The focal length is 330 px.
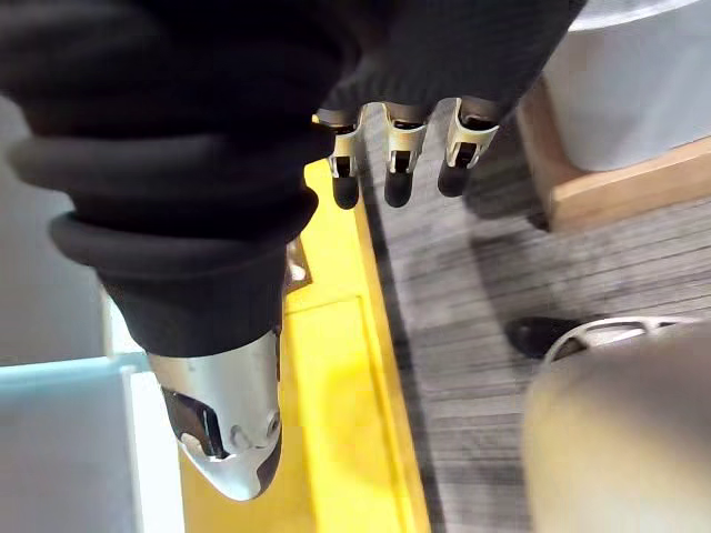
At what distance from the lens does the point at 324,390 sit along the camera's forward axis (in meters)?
0.459

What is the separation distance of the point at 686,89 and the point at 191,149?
1.055 feet

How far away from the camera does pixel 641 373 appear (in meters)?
0.137

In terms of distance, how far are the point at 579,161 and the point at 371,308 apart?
28.3cm

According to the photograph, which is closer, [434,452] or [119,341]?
[434,452]

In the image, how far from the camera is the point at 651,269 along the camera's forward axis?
466 millimetres

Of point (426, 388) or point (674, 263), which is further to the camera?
point (426, 388)

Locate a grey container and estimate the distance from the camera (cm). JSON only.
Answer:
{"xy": [633, 100], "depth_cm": 22.4}

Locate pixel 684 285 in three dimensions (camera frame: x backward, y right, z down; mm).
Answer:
(-447, 453, 9)

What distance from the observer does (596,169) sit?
0.349 m

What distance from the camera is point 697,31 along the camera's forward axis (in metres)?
0.158

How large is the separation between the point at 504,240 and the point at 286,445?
47.1 cm

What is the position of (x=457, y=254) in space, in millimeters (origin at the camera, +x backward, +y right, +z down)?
(-597, 194, -43)

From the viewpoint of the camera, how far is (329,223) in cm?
48.9

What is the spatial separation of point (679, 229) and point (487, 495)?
480mm

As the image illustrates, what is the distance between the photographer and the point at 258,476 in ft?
0.203

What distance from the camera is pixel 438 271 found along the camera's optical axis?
0.610 metres

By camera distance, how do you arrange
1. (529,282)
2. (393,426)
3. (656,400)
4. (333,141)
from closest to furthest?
1. (333,141)
2. (656,400)
3. (393,426)
4. (529,282)
